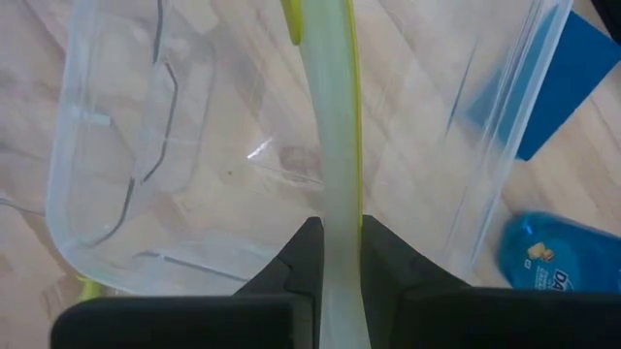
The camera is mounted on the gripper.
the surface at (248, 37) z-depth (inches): 10.6
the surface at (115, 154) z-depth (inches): 11.6
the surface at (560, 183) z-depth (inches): 10.3
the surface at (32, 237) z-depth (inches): 12.4
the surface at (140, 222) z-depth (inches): 11.9
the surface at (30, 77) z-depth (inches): 11.5
